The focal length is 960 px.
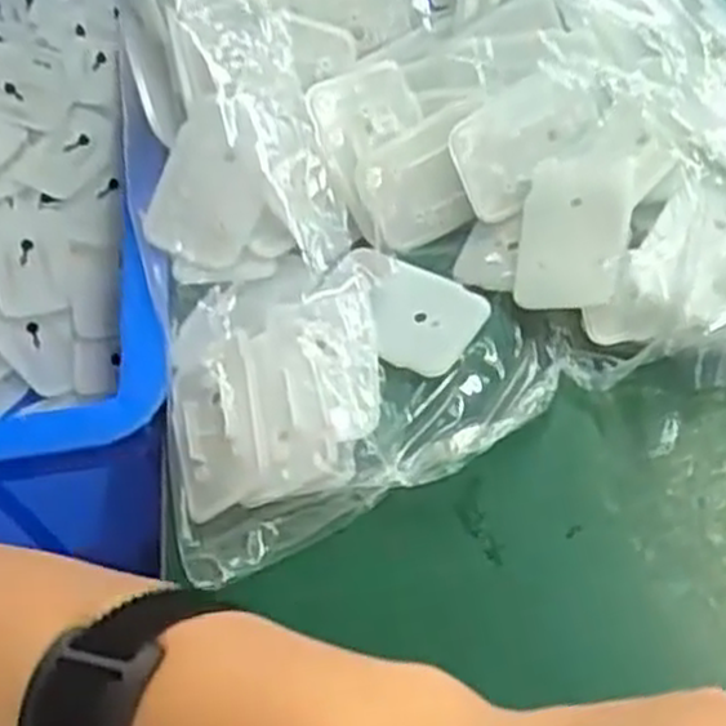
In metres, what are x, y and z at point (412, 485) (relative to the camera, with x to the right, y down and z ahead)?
(0.018, 0.044, 0.342)

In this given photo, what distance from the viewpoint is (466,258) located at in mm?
399

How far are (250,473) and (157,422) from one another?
57 millimetres

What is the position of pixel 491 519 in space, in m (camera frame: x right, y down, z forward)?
(0.046, 0.056, 0.335)

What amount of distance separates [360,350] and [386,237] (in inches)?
2.45

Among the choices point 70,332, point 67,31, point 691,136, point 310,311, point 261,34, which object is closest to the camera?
point 691,136

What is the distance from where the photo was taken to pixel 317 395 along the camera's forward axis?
344mm

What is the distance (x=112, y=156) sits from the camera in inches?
24.05

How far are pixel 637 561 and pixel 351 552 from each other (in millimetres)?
101

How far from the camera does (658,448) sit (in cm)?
33.9

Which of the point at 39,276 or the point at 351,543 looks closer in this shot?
the point at 351,543

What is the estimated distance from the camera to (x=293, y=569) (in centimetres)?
34.1

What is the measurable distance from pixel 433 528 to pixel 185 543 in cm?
9.1

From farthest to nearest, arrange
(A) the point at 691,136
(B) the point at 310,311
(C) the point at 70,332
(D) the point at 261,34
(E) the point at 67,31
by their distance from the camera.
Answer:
(E) the point at 67,31, (C) the point at 70,332, (D) the point at 261,34, (B) the point at 310,311, (A) the point at 691,136

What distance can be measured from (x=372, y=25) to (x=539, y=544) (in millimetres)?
228

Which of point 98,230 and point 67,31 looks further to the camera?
point 67,31

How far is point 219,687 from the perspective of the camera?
0.239m

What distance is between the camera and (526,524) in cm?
33.1

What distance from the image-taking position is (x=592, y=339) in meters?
0.359

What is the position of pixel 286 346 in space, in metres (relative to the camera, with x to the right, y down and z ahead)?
(-0.027, -0.005, 0.368)

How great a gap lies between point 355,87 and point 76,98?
280 mm

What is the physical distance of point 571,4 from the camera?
39.7 cm

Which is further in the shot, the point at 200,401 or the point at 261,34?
the point at 261,34
